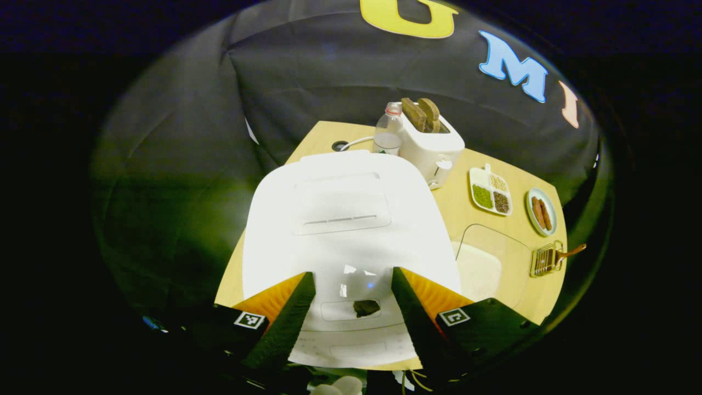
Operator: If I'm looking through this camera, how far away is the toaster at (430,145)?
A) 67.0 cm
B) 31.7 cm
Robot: B)
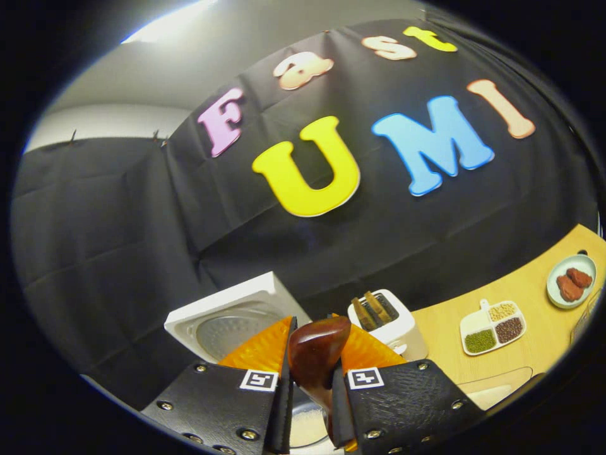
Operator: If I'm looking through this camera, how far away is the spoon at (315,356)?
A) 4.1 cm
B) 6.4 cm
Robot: B)
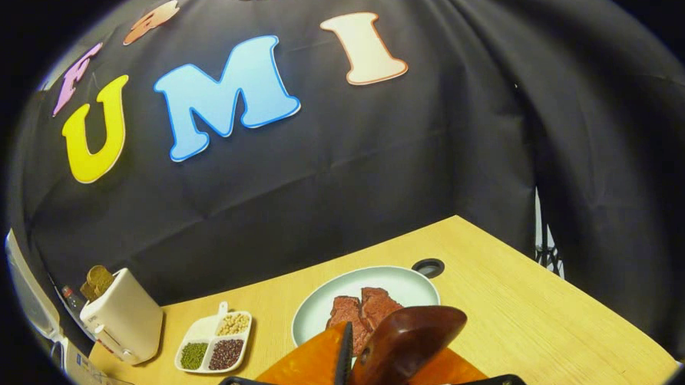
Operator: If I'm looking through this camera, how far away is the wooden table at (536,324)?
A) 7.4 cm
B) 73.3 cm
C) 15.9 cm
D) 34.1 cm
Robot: C)
